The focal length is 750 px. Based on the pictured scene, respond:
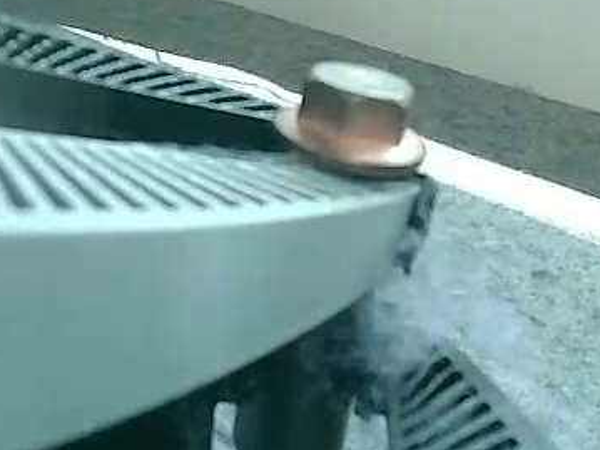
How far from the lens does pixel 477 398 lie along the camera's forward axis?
3.94 inches

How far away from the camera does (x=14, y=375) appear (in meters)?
0.06

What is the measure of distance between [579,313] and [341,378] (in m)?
0.23

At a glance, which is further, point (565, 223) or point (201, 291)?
point (565, 223)

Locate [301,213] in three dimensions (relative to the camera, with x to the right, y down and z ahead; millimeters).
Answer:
(0, -1, 73)

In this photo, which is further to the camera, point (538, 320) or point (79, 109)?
point (538, 320)

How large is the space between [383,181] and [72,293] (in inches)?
1.88

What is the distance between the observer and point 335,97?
0.10 m

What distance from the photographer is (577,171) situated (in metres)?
0.41

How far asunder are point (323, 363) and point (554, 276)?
25.1 cm

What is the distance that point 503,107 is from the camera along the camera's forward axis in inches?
18.45

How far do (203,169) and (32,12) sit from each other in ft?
1.84

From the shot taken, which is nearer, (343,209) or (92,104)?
(343,209)

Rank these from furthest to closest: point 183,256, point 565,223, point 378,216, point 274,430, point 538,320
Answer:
point 565,223 → point 538,320 → point 274,430 → point 378,216 → point 183,256

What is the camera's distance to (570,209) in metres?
0.38

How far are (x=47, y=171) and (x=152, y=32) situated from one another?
1.695 ft

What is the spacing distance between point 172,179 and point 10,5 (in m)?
0.58

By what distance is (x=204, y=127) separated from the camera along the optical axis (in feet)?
0.34

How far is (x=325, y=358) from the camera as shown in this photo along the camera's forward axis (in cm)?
11.0

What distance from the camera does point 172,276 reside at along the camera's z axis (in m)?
0.06

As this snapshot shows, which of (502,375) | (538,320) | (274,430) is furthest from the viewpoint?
(538,320)

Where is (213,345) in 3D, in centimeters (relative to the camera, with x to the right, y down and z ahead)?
(-0.8, 1.1, 6.9)

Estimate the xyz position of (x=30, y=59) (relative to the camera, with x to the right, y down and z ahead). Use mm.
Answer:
(-35, -22, 99)
